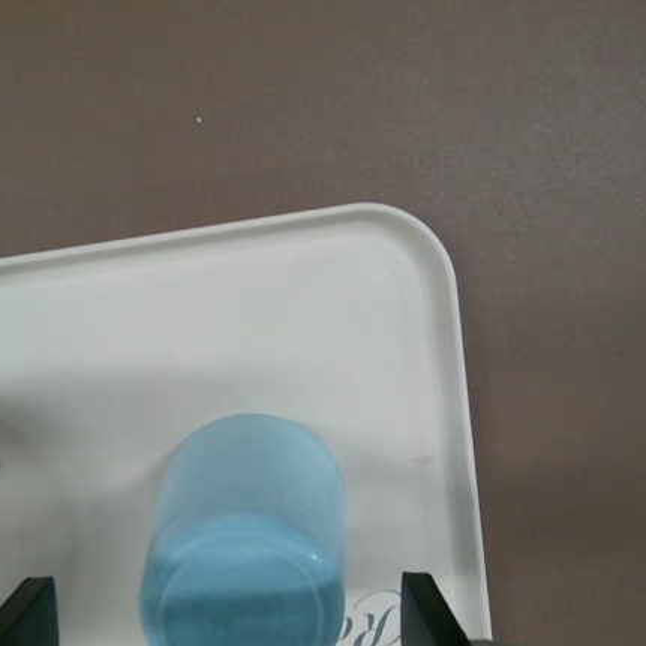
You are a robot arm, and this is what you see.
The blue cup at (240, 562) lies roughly 2 cm from the fingertips.
